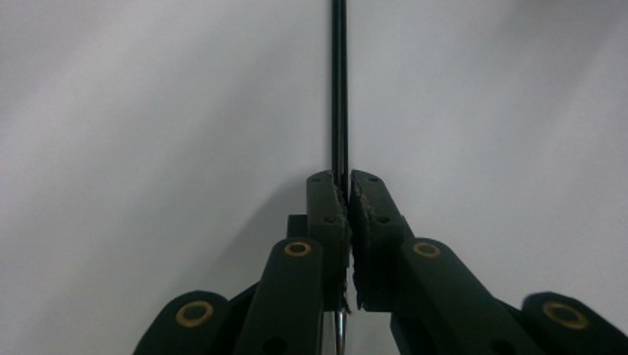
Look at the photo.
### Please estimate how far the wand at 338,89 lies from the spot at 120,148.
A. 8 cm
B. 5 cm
A.

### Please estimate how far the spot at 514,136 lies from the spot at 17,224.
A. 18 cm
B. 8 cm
A.

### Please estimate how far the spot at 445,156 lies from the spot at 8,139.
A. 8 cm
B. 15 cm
B.

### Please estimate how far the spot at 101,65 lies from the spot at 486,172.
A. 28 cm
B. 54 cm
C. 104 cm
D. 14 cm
D.

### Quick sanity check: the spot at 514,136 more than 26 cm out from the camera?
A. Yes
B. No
B.

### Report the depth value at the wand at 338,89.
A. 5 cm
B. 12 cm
B.

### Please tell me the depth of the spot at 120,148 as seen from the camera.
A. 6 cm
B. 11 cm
B.

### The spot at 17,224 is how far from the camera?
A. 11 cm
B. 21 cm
A.

